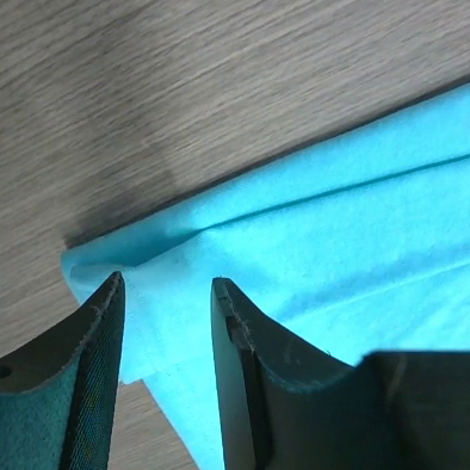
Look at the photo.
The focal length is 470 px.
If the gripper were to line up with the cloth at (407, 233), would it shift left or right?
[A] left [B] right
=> B
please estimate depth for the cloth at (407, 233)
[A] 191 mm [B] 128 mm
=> A
